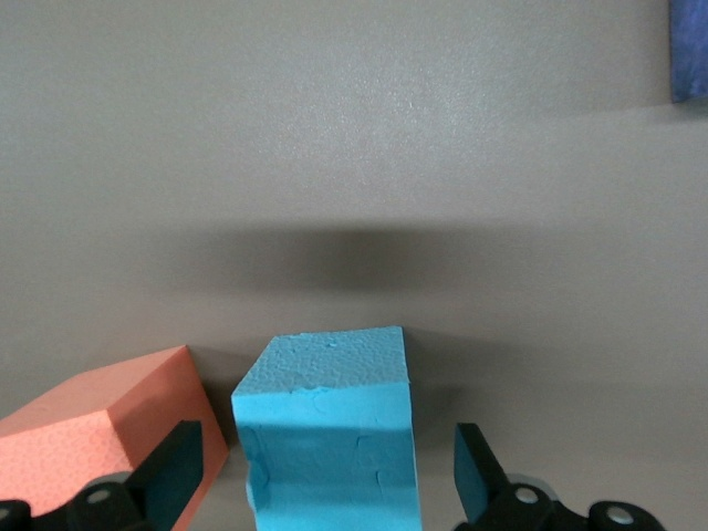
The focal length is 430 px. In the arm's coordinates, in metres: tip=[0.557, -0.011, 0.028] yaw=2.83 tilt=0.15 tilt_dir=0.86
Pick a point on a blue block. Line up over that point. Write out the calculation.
Blue block: at (323, 401)
Going straight down, the gripper lands at: (330, 432)
Error right in the picture ~ 0.001 m
Error up in the picture ~ 0.026 m
Picture right, in the arm's axes = (cos(yaw), sin(yaw)) = (cos(2.83), sin(2.83)) = (-0.952, 0.307)
Picture up, in the arm's axes = (-sin(yaw), cos(yaw)) = (-0.307, -0.952)
Move = error right * picture right + error up * picture up = 0.001 * (-0.952, 0.307) + 0.026 * (-0.307, -0.952) = (-0.009, -0.024) m
Goal = tip + move = (0.557, -0.011) + (-0.009, -0.024) = (0.548, -0.035) m
Length of the move = sqrt((-0.009)**2 + (-0.024)**2) = 0.026 m
Lined up before moving (within 0.02 m)? 0.026 >= 0.02, so no
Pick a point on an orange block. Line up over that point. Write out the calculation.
Orange block: at (92, 428)
Going straight down, the gripper lands at: (330, 432)
Error right in the picture ~ -0.077 m
Error up in the picture ~ 0.016 m
Picture right, in the arm's axes = (cos(yaw), sin(yaw)) = (cos(2.83), sin(2.83)) = (-0.952, 0.307)
Picture up, in the arm's axes = (-sin(yaw), cos(yaw)) = (-0.307, -0.952)
Move = error right * picture right + error up * picture up = -0.077 * (-0.952, 0.307) + 0.016 * (-0.307, -0.952) = (0.068, -0.039) m
Goal = tip + move = (0.557, -0.011) + (0.068, -0.039) = (0.625, -0.050) m
Length of the move = sqrt(0.068**2 + (-0.039)**2) = 0.078 m
Lined up before moving (within 0.02 m)? 0.078 >= 0.02, so no
